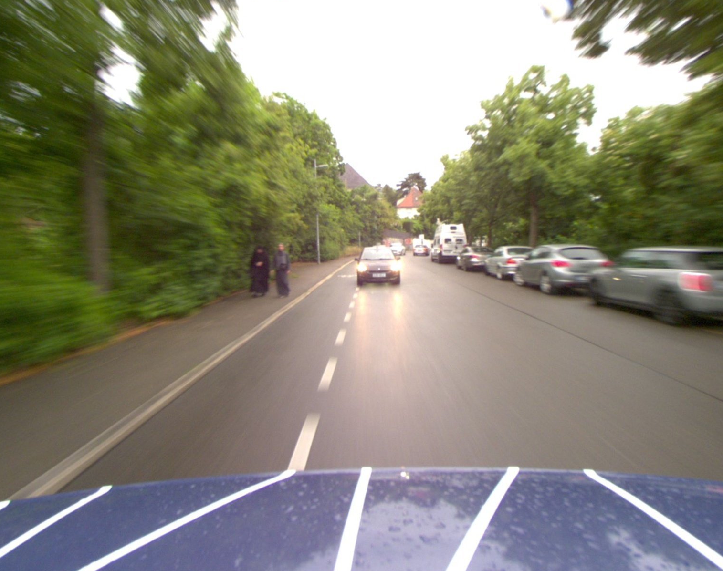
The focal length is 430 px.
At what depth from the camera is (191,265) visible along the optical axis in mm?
9290

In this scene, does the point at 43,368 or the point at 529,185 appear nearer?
the point at 43,368

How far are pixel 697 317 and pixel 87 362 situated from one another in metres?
9.46

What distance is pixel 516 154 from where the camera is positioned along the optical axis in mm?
17359

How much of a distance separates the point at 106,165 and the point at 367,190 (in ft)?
179

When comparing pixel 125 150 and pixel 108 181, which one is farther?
pixel 125 150

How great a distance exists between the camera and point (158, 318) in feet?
27.7

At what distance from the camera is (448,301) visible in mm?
11960

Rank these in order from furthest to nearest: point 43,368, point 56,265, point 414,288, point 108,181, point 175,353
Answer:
point 414,288 > point 56,265 > point 108,181 > point 175,353 > point 43,368

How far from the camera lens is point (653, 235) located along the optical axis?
18502 mm

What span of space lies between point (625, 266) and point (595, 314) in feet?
3.99

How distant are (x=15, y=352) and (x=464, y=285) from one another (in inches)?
522

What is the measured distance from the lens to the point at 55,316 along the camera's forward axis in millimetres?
5569

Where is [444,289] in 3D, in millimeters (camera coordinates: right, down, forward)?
(2844, 99, 14921)

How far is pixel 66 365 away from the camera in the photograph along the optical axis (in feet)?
19.8

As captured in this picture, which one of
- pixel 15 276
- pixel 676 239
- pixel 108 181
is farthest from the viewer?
pixel 676 239

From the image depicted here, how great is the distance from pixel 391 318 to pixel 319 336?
2.04m

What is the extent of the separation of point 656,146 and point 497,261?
744 cm

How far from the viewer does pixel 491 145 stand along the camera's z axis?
19726 mm

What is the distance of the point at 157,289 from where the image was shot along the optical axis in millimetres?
9156

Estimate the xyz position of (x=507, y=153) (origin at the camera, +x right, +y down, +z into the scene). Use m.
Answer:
(6.29, -5.67, 18.16)

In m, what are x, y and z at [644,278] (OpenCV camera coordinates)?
(5.48, -0.15, 8.32)
